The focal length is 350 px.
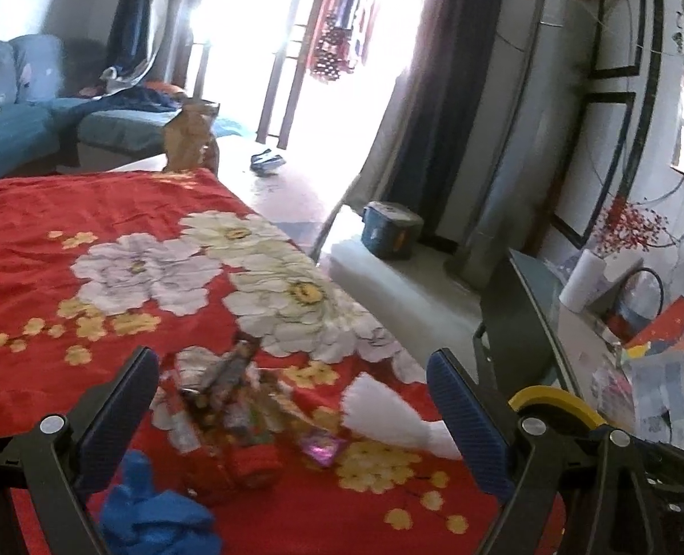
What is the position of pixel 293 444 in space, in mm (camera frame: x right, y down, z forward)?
(-30, 116, 223)

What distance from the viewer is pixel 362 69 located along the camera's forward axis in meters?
2.523

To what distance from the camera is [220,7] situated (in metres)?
1.941

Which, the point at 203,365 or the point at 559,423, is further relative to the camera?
the point at 559,423

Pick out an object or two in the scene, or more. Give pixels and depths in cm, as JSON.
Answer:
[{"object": "brown paper bag", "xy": [188, 139], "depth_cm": 87.9}, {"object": "red flowered blanket", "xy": [11, 282], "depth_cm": 22.7}, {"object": "crumpled blue glove", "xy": [159, 516], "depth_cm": 13.0}, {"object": "yellow-rimmed bin", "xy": [554, 405], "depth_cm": 44.9}]

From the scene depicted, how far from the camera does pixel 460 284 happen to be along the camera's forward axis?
1.923 meters

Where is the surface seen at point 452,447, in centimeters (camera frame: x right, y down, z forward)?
(8.6, 12.7, 23.4)

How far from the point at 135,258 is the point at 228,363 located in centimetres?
20.9

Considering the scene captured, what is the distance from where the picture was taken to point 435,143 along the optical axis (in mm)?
1859

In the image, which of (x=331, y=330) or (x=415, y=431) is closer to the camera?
(x=415, y=431)

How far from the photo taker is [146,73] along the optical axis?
6.180 ft

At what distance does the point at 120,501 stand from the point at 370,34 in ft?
9.975

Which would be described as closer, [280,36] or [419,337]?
[419,337]

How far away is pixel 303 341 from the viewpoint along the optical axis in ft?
1.053

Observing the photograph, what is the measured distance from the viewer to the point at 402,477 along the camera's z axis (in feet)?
0.735

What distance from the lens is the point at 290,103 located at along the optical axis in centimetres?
223.2

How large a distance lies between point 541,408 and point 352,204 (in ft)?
6.011

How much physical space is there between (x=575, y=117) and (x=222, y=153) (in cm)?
185.3
